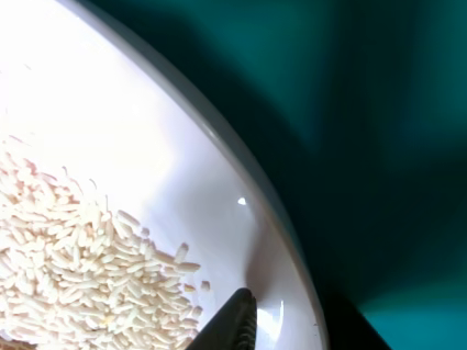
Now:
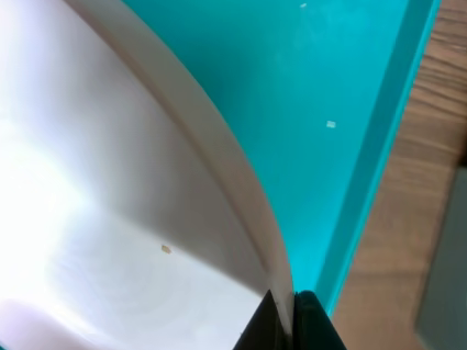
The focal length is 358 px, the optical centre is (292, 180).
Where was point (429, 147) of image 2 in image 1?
out of view
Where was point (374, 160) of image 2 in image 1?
out of view
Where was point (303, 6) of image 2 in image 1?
out of view
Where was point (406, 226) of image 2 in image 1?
out of view
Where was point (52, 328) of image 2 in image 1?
out of view
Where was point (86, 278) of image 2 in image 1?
out of view
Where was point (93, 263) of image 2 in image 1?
out of view
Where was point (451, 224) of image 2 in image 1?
out of view
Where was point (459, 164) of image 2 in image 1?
out of view
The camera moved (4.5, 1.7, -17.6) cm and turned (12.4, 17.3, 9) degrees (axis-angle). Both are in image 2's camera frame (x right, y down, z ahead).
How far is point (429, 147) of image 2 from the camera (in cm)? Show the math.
In image 1: out of view, so can't triangulate
Depth ≈ 27.2 cm
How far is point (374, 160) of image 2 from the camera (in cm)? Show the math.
In image 1: out of view, so can't triangulate
Depth ≈ 26.0 cm
